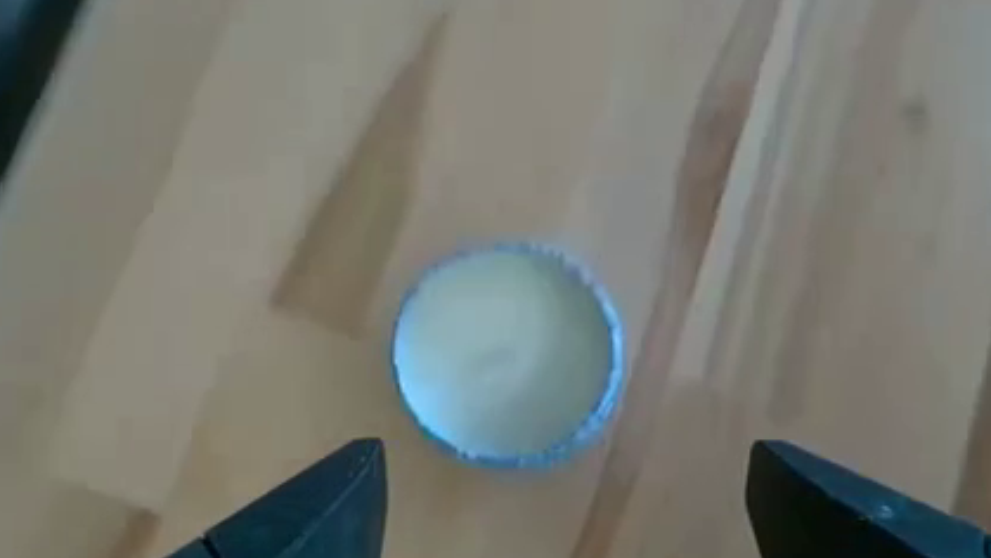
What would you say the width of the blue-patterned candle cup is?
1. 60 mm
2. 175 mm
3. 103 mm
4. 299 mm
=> 1
